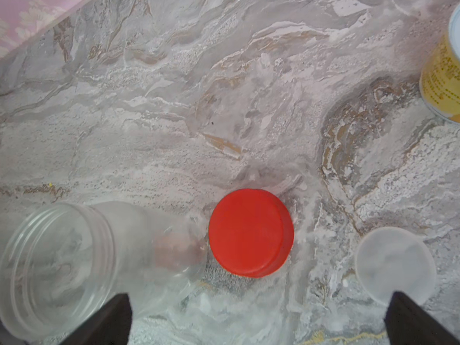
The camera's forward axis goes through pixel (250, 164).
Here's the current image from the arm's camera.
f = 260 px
**Question:** Suppose the fingertips of the gripper sit at the origin. Along the camera axes, x right, y down, z forward, where is the open jar, in centimeters?
**Answer:** (-10.6, 0.4, 4.8)

